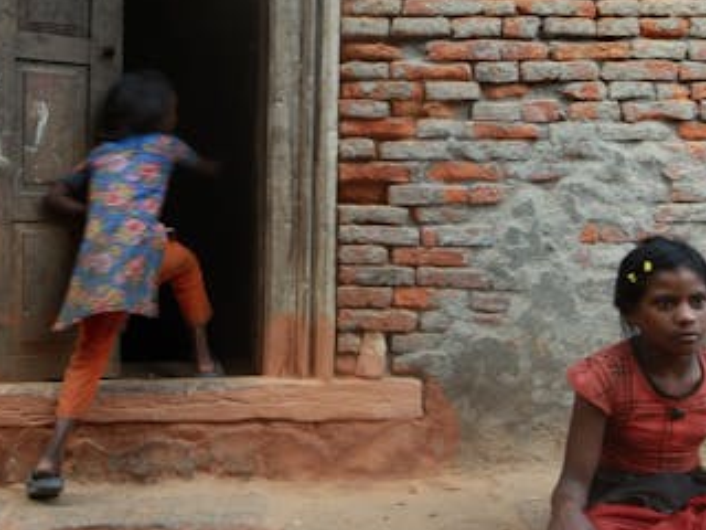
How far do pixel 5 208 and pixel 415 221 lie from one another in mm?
1689

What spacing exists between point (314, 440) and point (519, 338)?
2.86ft

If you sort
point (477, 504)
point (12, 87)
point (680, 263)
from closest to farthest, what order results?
point (680, 263) < point (477, 504) < point (12, 87)

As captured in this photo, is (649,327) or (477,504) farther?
(477,504)

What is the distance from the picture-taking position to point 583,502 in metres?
2.44

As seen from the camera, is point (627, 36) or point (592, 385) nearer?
point (592, 385)

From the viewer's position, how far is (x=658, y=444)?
101 inches

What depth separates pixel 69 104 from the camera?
432cm

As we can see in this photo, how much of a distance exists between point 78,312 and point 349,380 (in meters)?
1.01

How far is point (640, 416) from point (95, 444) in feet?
7.03

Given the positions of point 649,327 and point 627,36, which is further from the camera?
point 627,36

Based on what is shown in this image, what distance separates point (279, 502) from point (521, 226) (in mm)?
1371

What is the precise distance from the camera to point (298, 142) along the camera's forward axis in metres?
3.96

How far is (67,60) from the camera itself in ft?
14.2

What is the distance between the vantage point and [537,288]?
12.4 feet

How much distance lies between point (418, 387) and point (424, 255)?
51 cm

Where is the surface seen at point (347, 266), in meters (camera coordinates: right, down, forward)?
(-0.01, 0.01, 3.84)

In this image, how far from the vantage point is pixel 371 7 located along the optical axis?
12.8 feet

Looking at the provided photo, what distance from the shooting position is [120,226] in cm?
373

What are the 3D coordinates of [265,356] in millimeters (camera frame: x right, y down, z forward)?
(-330, 358, 3900)

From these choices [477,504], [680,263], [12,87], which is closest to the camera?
[680,263]

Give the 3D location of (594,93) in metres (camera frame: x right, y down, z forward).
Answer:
(0.94, -0.66, 3.81)

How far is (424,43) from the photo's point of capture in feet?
12.8
